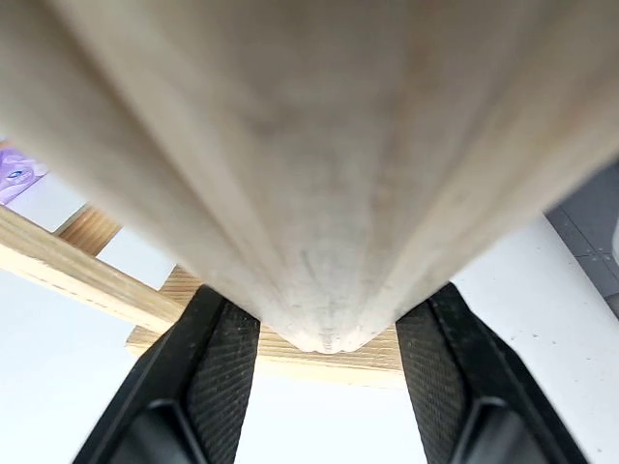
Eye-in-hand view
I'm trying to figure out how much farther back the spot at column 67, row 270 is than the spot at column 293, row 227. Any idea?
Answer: 0.06 metres
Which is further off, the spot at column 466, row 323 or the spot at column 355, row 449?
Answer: the spot at column 355, row 449
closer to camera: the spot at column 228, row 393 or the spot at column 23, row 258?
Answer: the spot at column 228, row 393
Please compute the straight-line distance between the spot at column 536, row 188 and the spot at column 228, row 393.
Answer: 0.07 metres
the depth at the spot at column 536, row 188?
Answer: 0.05 metres
